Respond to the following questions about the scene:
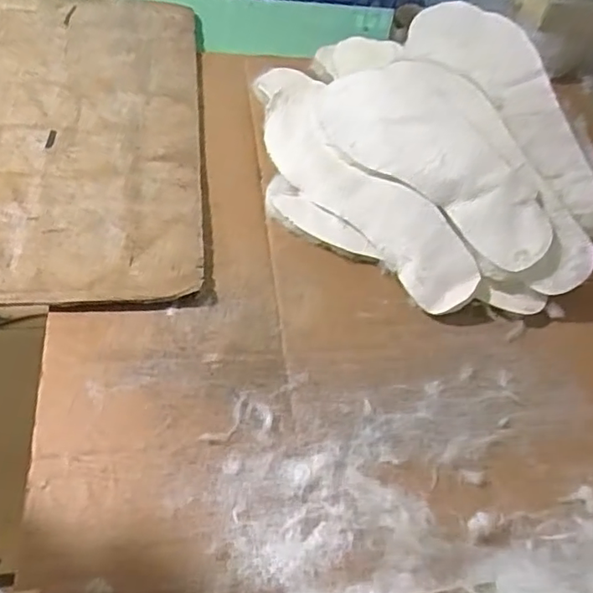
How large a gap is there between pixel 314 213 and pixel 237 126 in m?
0.17

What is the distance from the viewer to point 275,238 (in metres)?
0.56

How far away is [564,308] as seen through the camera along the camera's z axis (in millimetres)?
535

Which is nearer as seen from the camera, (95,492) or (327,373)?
(95,492)

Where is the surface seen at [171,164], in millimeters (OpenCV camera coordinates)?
(-123, -130, 581)

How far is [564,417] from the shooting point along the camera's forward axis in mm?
480

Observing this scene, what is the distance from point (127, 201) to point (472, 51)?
34.9 centimetres

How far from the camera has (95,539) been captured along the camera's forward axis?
383mm

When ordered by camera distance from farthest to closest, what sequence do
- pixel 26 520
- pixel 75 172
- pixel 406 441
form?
1. pixel 75 172
2. pixel 406 441
3. pixel 26 520

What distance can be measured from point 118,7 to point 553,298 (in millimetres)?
608

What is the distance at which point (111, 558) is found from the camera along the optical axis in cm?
37.7

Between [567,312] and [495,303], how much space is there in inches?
2.83

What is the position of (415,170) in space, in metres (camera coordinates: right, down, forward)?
(0.108, -0.115, 0.537)

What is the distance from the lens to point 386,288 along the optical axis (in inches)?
20.76

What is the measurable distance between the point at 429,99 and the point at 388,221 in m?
0.12

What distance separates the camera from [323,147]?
1.900 feet

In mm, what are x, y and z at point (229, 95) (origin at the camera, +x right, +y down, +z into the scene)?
(-78, -236, 692)

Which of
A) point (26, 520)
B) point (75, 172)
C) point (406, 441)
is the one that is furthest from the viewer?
point (75, 172)

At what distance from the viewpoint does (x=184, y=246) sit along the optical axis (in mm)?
518

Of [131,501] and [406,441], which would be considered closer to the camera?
[131,501]

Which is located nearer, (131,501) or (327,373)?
(131,501)

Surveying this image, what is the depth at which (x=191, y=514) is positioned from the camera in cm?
39.9

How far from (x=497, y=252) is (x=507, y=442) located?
0.527ft
